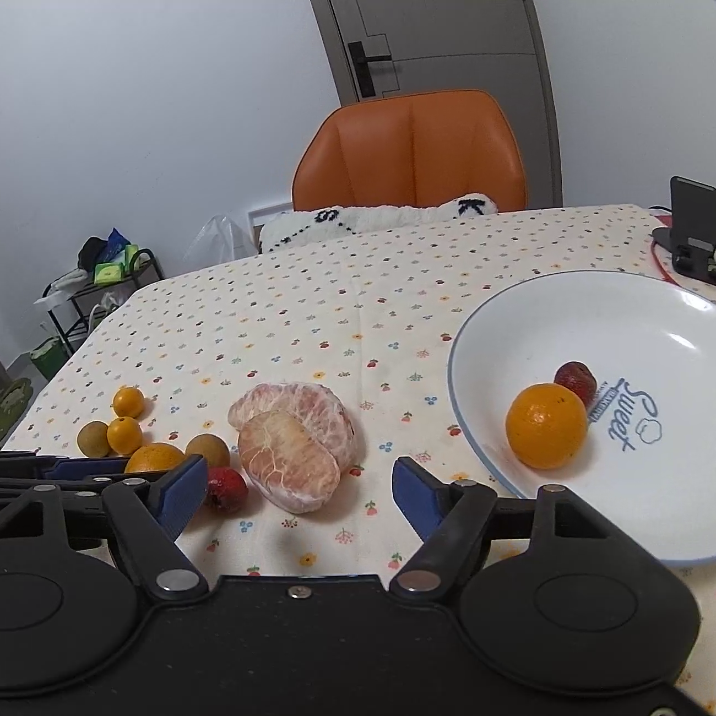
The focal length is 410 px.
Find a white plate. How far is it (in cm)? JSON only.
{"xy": [563, 308], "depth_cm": 22.3}
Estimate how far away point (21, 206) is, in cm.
175.7
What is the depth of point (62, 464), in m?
0.183
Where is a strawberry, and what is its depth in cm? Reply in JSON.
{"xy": [226, 487], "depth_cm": 19.5}
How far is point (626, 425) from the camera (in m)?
0.163
